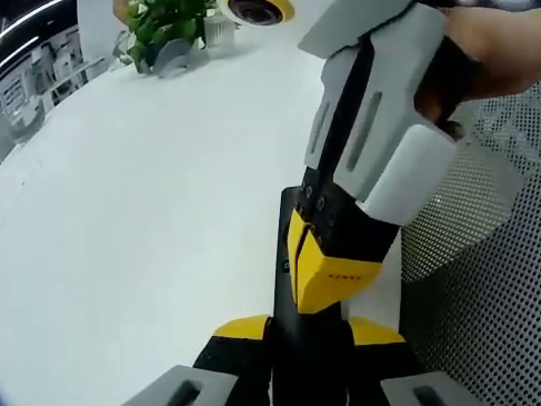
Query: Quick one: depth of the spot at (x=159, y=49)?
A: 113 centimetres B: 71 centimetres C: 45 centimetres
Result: C
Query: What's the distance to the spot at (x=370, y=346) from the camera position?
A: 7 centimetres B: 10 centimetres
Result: A
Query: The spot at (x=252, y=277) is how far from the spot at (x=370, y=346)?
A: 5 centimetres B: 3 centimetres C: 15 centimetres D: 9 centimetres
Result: D
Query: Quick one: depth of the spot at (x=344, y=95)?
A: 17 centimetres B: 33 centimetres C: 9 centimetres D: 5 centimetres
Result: C
